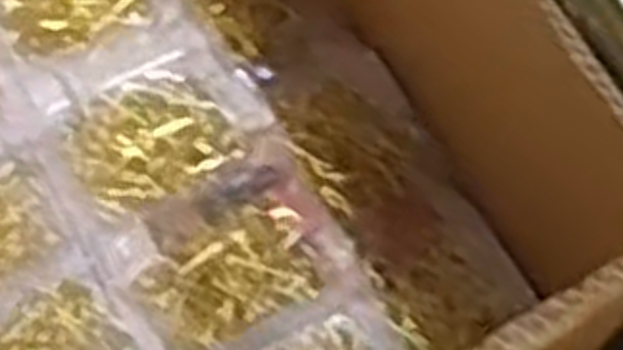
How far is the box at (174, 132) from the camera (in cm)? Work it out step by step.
Edges: (75, 181), (239, 82)
Real size ≈ 8.1 cm
Apparent size = √((239 − 75)² + (181 − 82)²) = 192 px
Focal length ≈ 1480 px
Depth = focal length × real size ÷ apparent size = 1480 × 8.1 ÷ 192 = 62.4 cm
